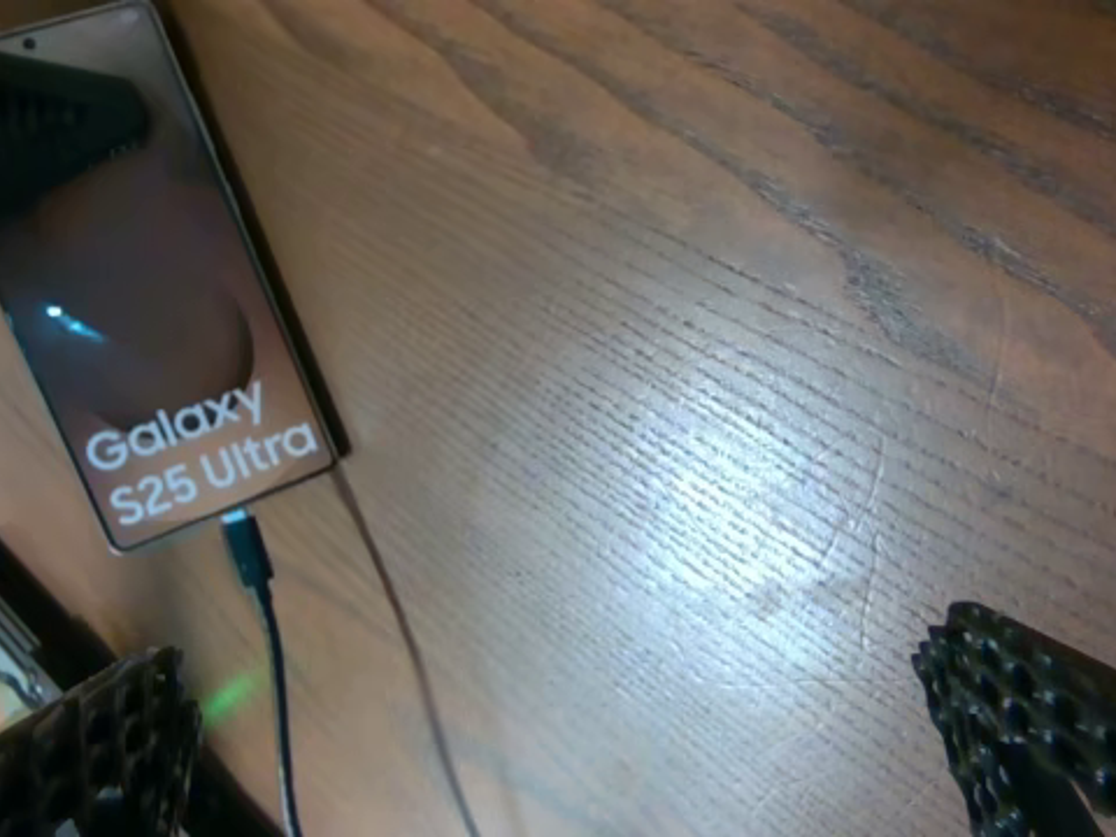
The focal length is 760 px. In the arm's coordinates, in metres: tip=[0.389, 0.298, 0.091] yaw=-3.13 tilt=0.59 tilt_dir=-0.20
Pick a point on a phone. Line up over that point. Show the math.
Phone: pixel (124, 268)
Going straight down, the gripper lands at: (765, 456)
Error right in the picture ≈ -0.197 m
Error up in the picture ≈ 0.033 m
Picture right, in the arm's axes = (cos(yaw), sin(yaw)) = (cos(-3.13), sin(-3.13)) = (-1.000, -0.012)
Picture up, in the arm's axes = (-sin(yaw), cos(yaw)) = (0.012, -1.000)
Move = error right × picture right + error up × picture up = -0.197 × (-1.000, -0.012) + 0.033 × (0.012, -1.000) = (0.197, -0.031) m
New position = tip + move = (0.389, 0.298) + (0.197, -0.031) = (0.586, 0.267) m
Distance to move = √(0.197² + (-0.031)²) = 0.199 m
Lined up already (within 0.02 m)? 0.199 ≥ 0.02, so no
